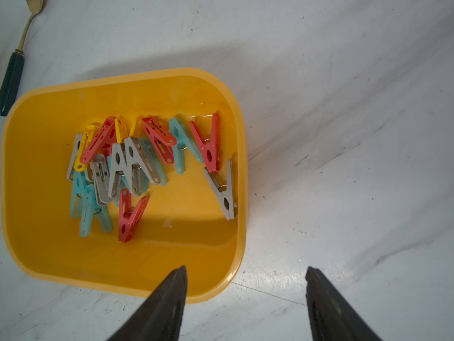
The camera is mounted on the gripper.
**Question:** I need to point straight at the yellow box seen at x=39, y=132. How much left/right, how much up/down? Answer in a sentence.
**Answer:** The lateral and vertical move bringing the gripper in line with the yellow box is 22.2 centimeters to the left and 3.1 centimeters up.

**Question:** what's the forward distance to the yellow box from the fingertips along the tool axis
Answer in a sentence.
**Answer:** Along the gripper's pointing direction, the yellow box lies ahead of the fingertips by 13.3 centimeters.

